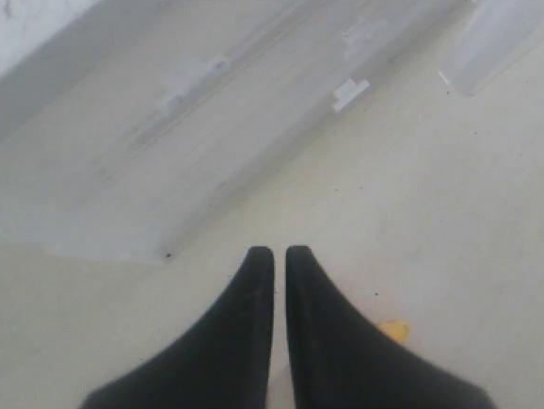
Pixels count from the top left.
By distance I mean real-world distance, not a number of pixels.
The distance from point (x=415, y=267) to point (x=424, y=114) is 4.4 in.
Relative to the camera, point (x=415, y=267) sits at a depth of 12.6 in.
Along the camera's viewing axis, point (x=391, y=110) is 13.5 in out.
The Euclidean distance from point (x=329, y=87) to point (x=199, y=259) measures 6.4 in.
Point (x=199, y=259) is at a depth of 13.3 in.
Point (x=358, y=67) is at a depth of 13.9 in.
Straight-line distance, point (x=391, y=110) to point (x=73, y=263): 10.3 in.
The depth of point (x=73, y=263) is 13.8 in.
